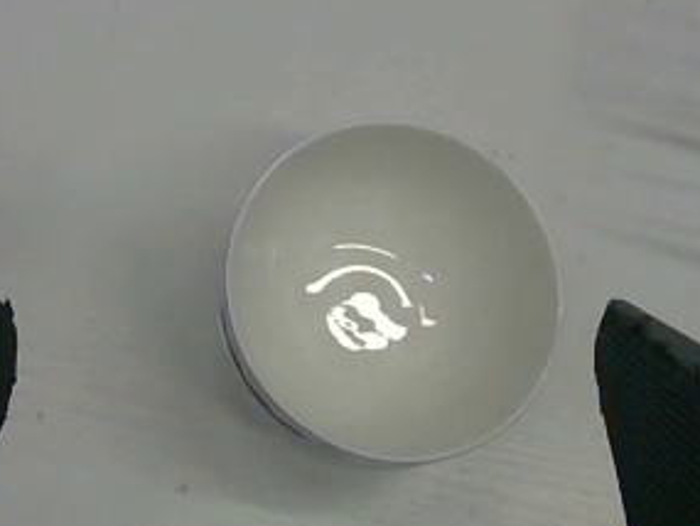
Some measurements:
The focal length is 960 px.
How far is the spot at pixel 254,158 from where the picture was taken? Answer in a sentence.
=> The camera sees the spot at pixel 254,158 at a depth of 42.1 centimetres.
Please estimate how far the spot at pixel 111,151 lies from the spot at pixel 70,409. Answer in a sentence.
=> The spot at pixel 70,409 lies at a distance from the spot at pixel 111,151 of about 11.1 centimetres.
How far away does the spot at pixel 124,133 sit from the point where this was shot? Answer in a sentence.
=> The range from the camera to the spot at pixel 124,133 is 41.4 centimetres.
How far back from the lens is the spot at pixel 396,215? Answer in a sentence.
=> Relative to the camera, the spot at pixel 396,215 sits at a depth of 36.3 centimetres.
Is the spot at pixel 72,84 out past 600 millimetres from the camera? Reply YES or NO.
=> NO
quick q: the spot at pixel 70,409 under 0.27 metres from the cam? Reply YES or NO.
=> NO
